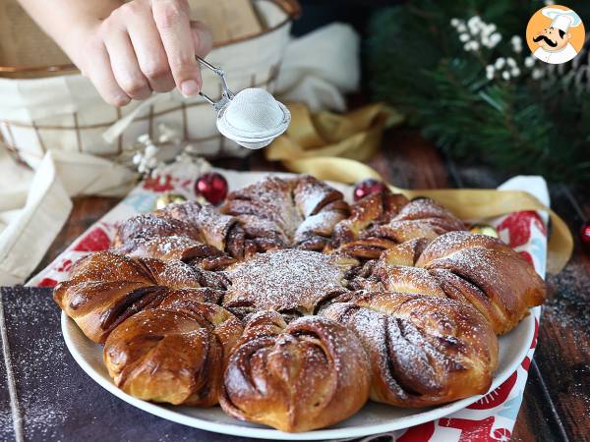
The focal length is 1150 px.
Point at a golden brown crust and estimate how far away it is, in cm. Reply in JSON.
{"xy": [294, 286], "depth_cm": 69.3}
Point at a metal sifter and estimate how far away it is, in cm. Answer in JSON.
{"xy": [248, 114], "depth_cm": 72.4}
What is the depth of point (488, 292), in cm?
69.1
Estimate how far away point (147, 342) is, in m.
0.640
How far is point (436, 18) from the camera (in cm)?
103.8
